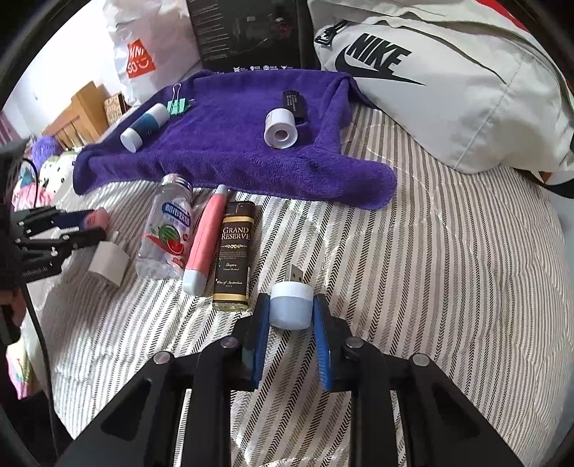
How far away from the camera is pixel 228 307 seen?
0.410 ft

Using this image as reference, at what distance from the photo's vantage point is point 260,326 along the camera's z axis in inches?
3.41

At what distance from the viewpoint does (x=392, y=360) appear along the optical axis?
0.068 meters

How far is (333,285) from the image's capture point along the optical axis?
5.21 inches

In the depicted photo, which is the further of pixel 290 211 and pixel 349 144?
pixel 349 144

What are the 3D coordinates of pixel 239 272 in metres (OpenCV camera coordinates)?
(-0.032, 0.017, 0.131)

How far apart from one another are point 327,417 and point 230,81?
402mm

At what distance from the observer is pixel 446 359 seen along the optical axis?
100 mm

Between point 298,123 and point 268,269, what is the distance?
16.1 cm

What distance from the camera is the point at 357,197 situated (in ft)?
0.471

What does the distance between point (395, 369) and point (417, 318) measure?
0.067 meters

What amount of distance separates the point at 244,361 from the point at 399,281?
10.7 cm

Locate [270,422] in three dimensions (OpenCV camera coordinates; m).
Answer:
(-0.012, 0.100, 0.093)

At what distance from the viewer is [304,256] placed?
14.3cm

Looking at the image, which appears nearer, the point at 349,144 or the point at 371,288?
the point at 371,288

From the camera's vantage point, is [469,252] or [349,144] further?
[349,144]

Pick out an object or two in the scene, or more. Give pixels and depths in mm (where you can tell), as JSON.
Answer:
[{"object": "pink tube", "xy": [205, 241], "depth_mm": 139}, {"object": "clear candy bottle", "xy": [167, 234]}, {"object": "striped bedding", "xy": [431, 269], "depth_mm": 131}, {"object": "black Grand Reserve lighter", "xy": [233, 255], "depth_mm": 137}]

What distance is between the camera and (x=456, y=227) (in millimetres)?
145
